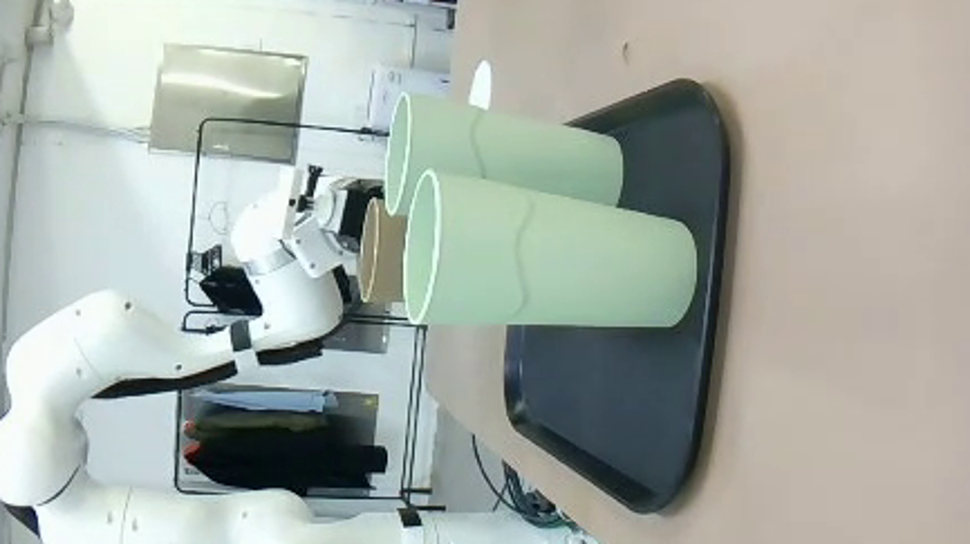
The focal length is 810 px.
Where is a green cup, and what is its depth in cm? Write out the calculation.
Position in the image: (498, 254)
Edges: (549, 323), (550, 195)
Apparent size = √((550 − 549)² + (323 − 195)²) = 128 px
Physical size ≈ 7.1 cm
Depth = focal length × physical size / apparent size = 810 × 7.1 / 128 = 44.9 cm
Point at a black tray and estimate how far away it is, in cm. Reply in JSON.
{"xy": [608, 399], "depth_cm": 56.0}
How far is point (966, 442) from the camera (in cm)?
24.7
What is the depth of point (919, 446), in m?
0.272
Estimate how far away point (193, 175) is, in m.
4.191
